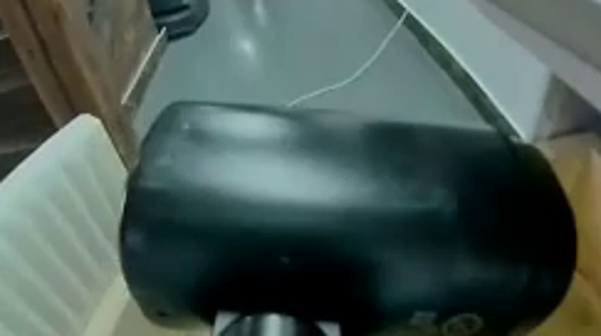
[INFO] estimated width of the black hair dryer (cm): 6
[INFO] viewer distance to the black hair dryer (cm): 9
